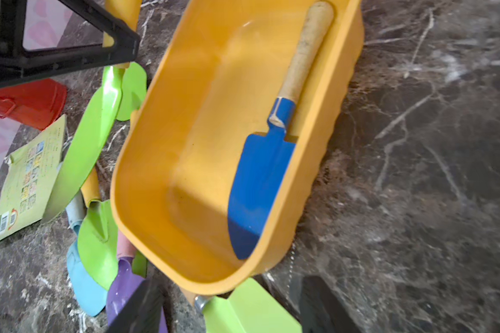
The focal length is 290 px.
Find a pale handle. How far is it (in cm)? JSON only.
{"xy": [320, 13], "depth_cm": 24.1}
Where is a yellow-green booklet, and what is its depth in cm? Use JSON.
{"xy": [32, 161], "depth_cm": 50.7}
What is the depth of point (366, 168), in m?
0.205
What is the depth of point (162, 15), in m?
0.433
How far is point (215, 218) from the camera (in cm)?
25.2
